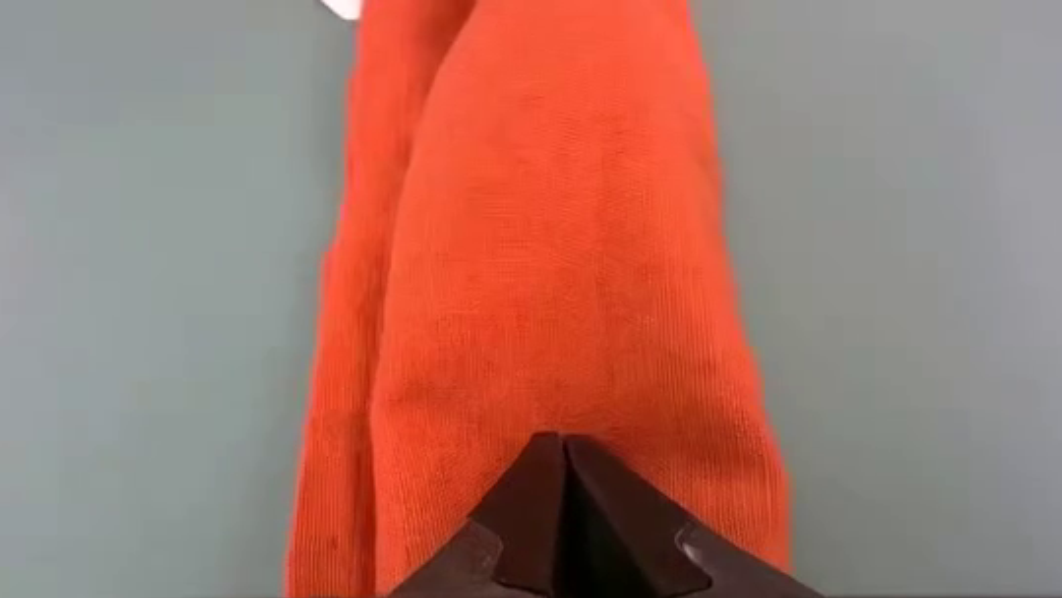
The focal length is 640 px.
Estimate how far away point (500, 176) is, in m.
0.118
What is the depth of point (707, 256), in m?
0.114
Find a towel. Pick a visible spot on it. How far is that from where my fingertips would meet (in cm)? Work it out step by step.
Where the fingertips would meet: pixel (562, 468), depth ≈ 11.0 cm
Towel: pixel (530, 313), depth ≈ 11.0 cm
Forward = object depth - fingertip depth = 11.0 - 11.0 = 0.0 cm
Right of the fingertips ≈ -0.6 cm
Down from the fingertips ≈ -2.7 cm
Straight-line distance = √(forward² + right² + down²) = √(0.0² + (-0.6)² + (-2.7)²) = 2.8 cm
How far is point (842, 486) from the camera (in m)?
0.113
